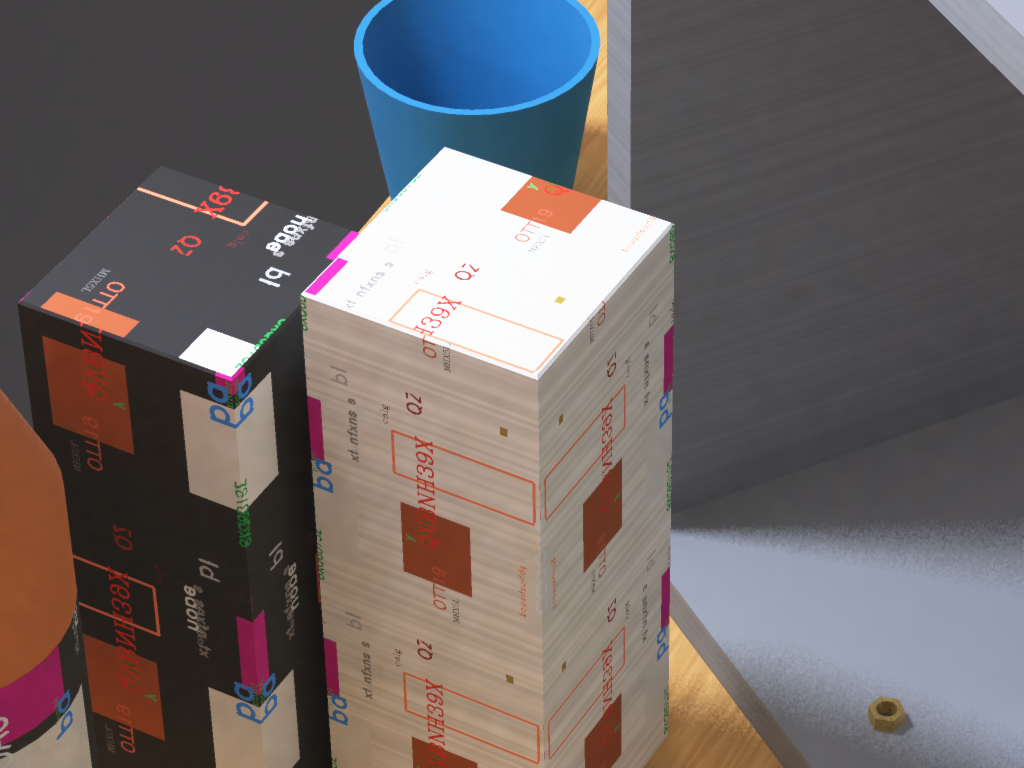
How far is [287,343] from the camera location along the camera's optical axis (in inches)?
40.82

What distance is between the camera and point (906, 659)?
1165mm

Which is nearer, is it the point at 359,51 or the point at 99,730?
the point at 99,730

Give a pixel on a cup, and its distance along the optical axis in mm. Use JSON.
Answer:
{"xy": [478, 75], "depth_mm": 1355}

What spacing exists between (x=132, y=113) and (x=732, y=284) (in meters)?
1.72

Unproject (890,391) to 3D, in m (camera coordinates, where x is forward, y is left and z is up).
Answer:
(1.229, -0.122, -0.002)

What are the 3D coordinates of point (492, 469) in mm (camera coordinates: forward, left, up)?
(1015, 5, -23)

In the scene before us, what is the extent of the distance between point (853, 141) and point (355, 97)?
5.638 ft

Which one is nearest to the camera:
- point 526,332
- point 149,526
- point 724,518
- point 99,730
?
point 526,332

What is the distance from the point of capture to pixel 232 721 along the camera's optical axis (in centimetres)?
110.4

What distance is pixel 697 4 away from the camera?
1094 millimetres

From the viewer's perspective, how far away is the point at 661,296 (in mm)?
1043

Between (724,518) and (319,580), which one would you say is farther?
(724,518)

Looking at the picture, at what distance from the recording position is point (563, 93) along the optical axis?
1.28 m

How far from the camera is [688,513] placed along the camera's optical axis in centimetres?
121.7

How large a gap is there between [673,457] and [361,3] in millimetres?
1782

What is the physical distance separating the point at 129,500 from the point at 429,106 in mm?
257

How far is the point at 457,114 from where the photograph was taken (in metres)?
1.27
